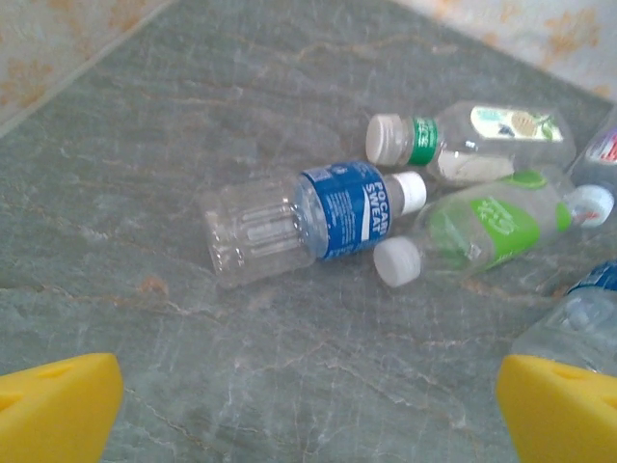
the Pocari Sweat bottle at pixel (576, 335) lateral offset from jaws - right by 0.163m
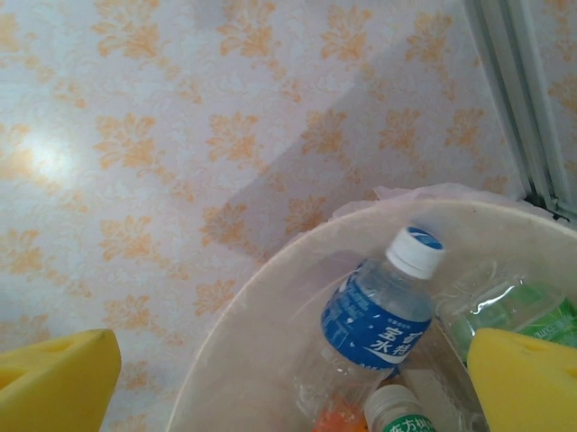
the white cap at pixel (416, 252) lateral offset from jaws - right by 0.075m
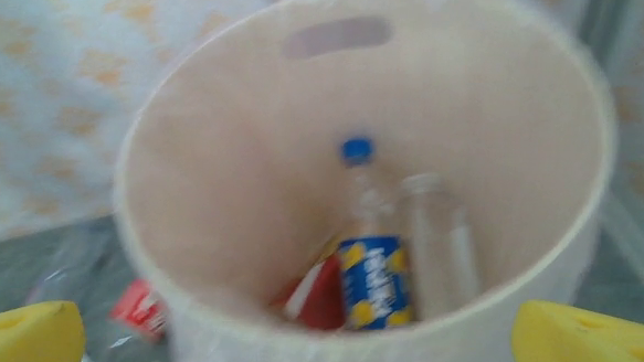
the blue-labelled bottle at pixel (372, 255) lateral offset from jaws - right by 0.067m
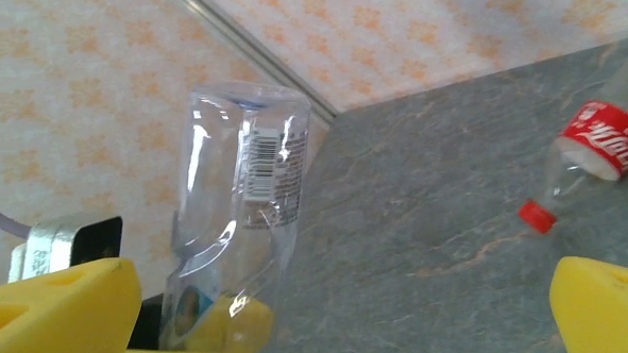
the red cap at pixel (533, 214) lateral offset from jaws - right by 0.172m
